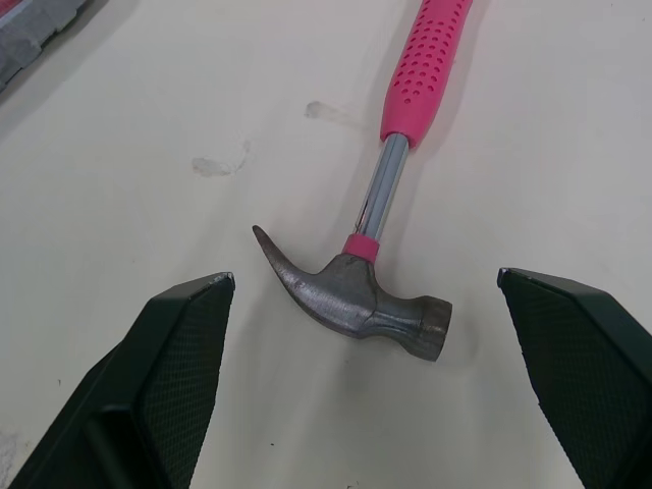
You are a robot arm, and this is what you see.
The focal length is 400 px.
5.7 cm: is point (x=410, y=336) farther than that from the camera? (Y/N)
Y
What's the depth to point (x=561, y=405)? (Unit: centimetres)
7.6
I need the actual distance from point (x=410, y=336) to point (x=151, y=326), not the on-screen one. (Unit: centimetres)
7.8
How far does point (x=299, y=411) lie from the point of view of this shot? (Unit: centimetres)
13.3
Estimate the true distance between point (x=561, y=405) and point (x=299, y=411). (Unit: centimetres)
8.3
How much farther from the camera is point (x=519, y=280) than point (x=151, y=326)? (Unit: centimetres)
2.7
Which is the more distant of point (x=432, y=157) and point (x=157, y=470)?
point (x=432, y=157)
